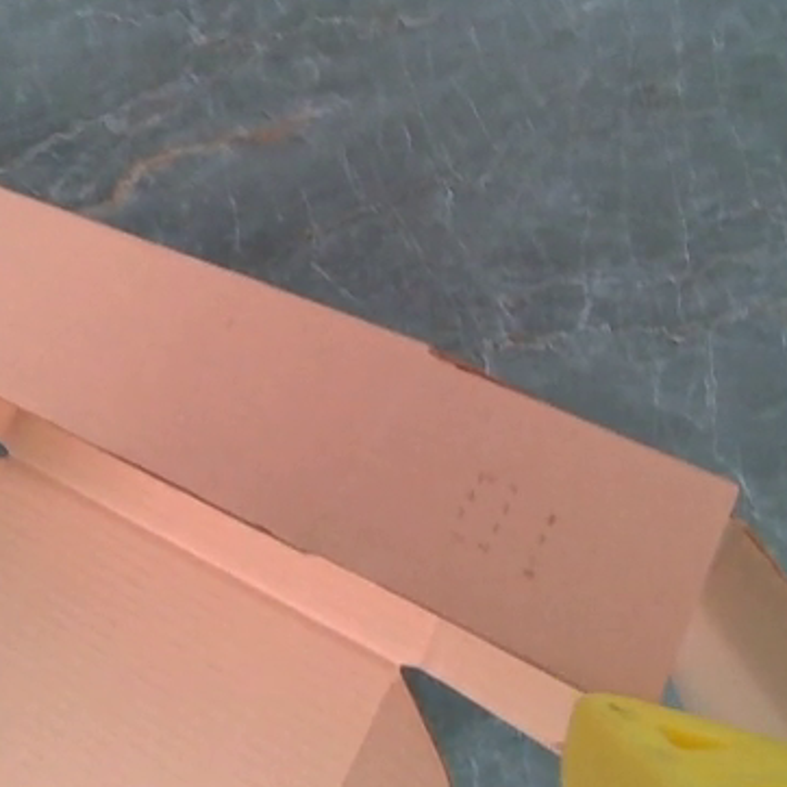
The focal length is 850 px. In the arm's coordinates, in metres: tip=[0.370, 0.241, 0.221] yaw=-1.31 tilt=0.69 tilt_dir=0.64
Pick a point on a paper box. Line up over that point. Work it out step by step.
Paper box: at (255, 505)
Spot straight below the gripper: (425, 637)
Gap right in the picture ≈ -0.010 m
Gap up in the picture ≈ 0.028 m
Picture right, in the arm's axes = (cos(yaw), sin(yaw)) = (cos(-1.31), sin(-1.31)) = (0.258, -0.966)
Picture up, in the arm's axes = (-sin(yaw), cos(yaw)) = (0.966, 0.258)
Move = gap right × picture right + gap up × picture up = -0.010 × (0.258, -0.966) + 0.028 × (0.966, 0.258) = (0.024, 0.017) m
Goal = tip + move = (0.370, 0.241) + (0.024, 0.017) = (0.394, 0.258) m
Length of the move = √(0.024² + 0.017²) = 0.029 m
Lined up to begin with (within 0.02 m)? 0.029 ≥ 0.02, so no
